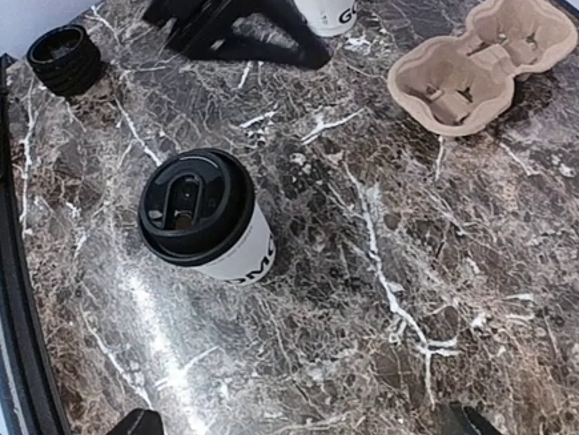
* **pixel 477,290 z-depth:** 0.347 m
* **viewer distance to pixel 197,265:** 0.301 m
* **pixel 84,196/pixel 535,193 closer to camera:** pixel 535,193
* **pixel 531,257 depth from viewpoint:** 0.345 m
